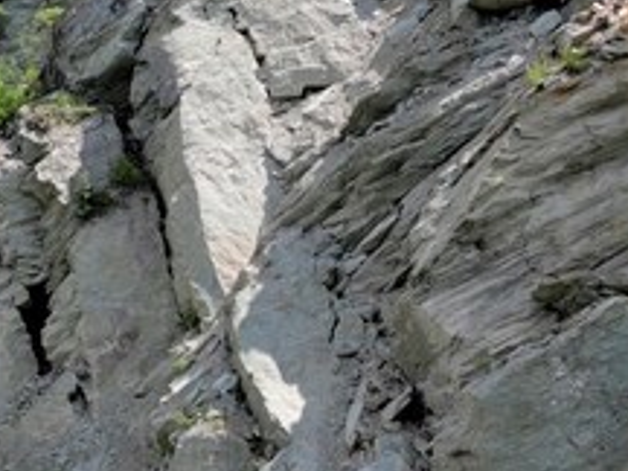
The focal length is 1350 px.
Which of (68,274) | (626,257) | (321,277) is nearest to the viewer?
(626,257)

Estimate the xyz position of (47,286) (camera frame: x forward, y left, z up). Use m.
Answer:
(19.15, 3.83, -0.74)

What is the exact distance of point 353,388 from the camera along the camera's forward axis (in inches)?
568

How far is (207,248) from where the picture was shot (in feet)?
56.7

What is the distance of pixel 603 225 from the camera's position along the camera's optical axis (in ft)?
43.3

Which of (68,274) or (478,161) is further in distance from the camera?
(68,274)

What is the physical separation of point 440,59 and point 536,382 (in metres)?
6.02

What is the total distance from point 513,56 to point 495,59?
0.32m

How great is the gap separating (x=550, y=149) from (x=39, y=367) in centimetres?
833

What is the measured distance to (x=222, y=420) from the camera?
1503 centimetres

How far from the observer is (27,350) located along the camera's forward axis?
741 inches

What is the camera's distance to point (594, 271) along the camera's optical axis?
42.3ft

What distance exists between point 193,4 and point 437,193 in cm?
698

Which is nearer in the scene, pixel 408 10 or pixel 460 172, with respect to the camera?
pixel 460 172

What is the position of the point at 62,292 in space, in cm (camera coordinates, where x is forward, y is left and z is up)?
(1873, 353, -81)

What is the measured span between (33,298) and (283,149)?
433 centimetres

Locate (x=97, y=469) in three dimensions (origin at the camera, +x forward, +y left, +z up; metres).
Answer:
(16.62, 2.68, -2.90)

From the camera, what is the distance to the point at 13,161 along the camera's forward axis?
20.5 meters

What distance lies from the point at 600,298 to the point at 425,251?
2191mm

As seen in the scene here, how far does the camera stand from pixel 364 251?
15.7 meters

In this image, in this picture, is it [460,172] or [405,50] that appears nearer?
[460,172]

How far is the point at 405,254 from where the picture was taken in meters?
14.9

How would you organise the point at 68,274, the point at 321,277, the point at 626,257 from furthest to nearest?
the point at 68,274 → the point at 321,277 → the point at 626,257
